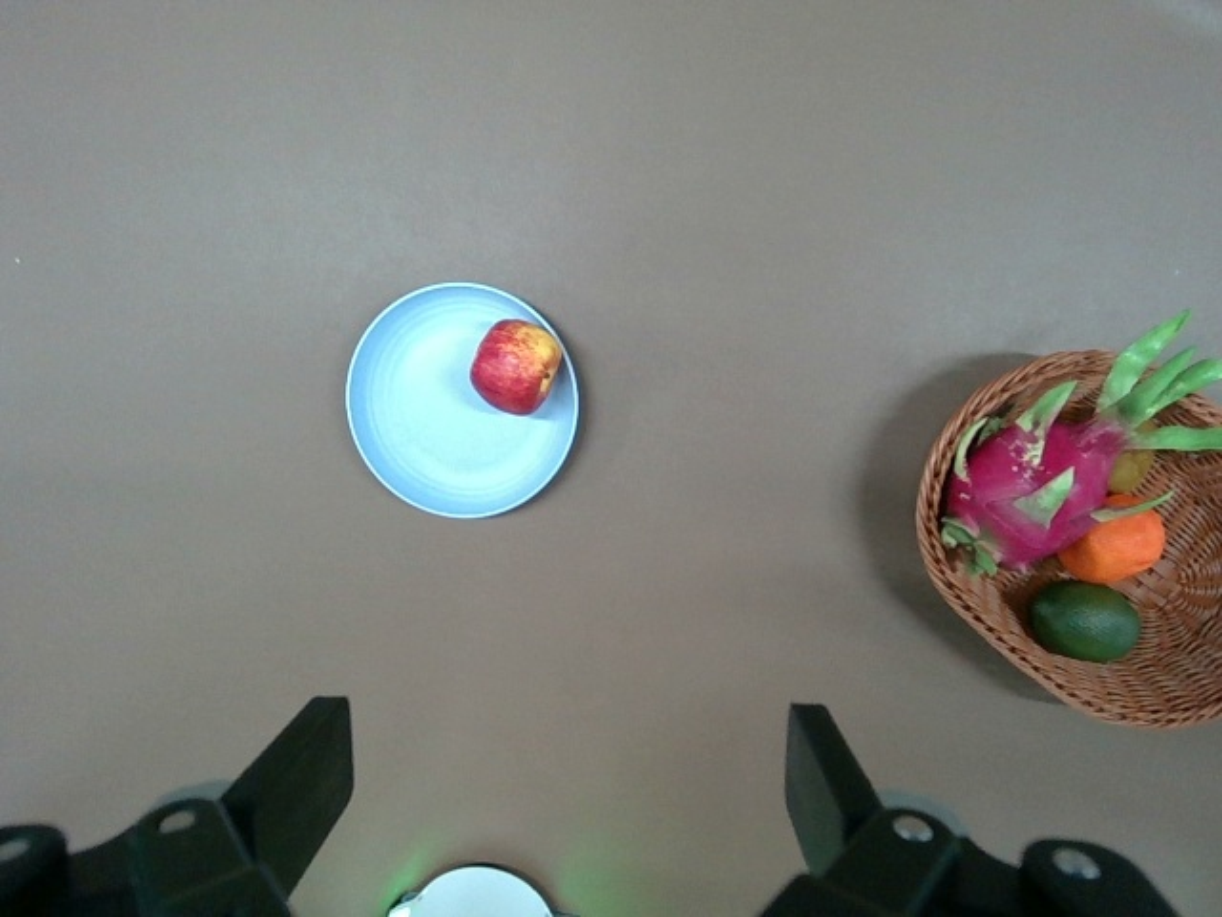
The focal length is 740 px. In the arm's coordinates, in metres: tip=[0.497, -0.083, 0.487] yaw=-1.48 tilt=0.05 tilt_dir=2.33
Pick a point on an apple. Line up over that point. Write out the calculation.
Apple: at (516, 363)
Spot straight below the gripper: (628, 470)
Offset right in the picture ≈ -0.082 m
Offset up in the picture ≈ 0.093 m
Picture right, in the arm's axes = (cos(yaw), sin(yaw)) = (cos(-1.48), sin(-1.48)) = (0.091, -0.996)
Picture up, in the arm's axes = (-sin(yaw), cos(yaw)) = (0.996, 0.091)
Move = offset right × picture right + offset up × picture up = -0.082 × (0.091, -0.996) + 0.093 × (0.996, 0.091) = (0.085, 0.090) m
Goal = tip + move = (0.497, -0.083) + (0.085, 0.090) = (0.582, 0.007) m
Distance to move = √(0.085² + 0.090²) = 0.124 m
Lined up before moving (within 0.02 m)? 0.124 ≥ 0.02, so no
